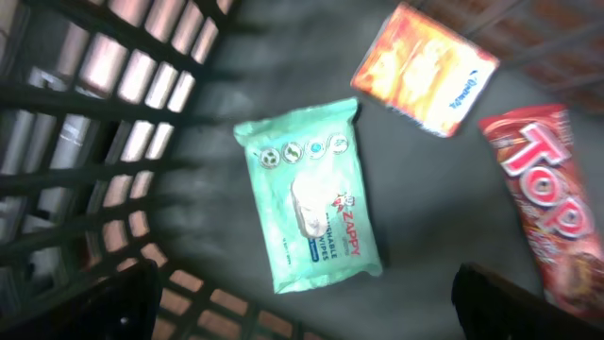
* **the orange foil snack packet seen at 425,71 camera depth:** 19 centimeters.
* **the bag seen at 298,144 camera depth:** 21 centimeters.
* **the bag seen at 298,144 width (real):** 7 centimeters.
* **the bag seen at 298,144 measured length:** 12 centimeters.
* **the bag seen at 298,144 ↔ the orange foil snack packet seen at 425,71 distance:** 9 centimeters.
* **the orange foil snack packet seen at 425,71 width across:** 7 centimeters.
